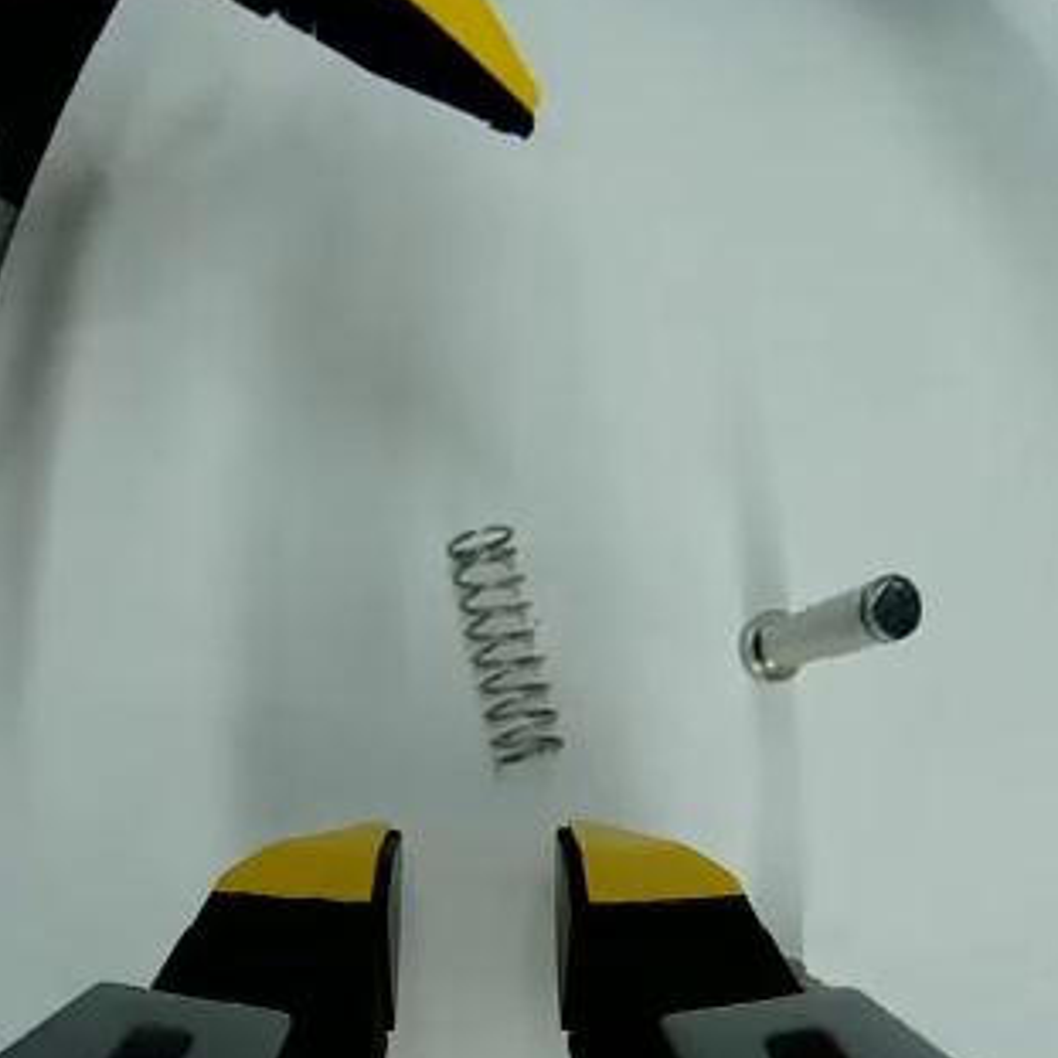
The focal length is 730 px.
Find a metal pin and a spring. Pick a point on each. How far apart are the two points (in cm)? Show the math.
Metal pin: at (875, 614), depth ≈ 10.3 cm
Spring: at (481, 556), depth ≈ 16.6 cm
Difference across the image ≈ 6.3 cm
Depth difference = 16.6 - 10.3 = 6.3 cm
Total distance = √(difference across the image² + depth difference²) = √(6.3² + 6.3²) = 8.9 cm
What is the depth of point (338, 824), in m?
0.15
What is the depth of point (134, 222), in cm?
20.3
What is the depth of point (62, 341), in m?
0.19
